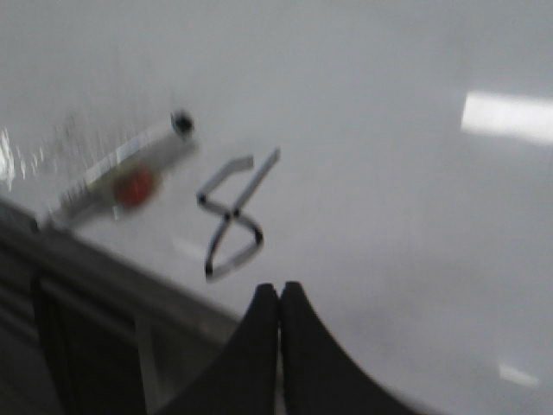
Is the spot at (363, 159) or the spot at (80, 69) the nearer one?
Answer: That's the spot at (363, 159).
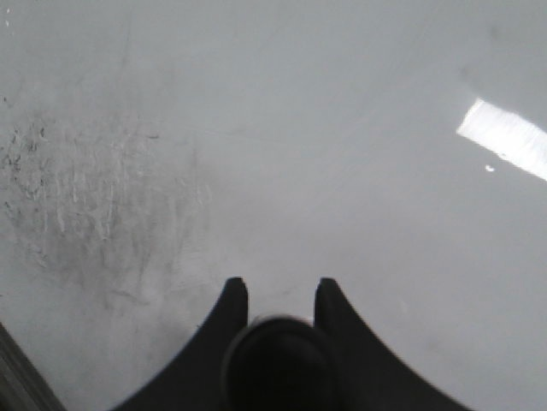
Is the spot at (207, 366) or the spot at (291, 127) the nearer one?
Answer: That's the spot at (207, 366).
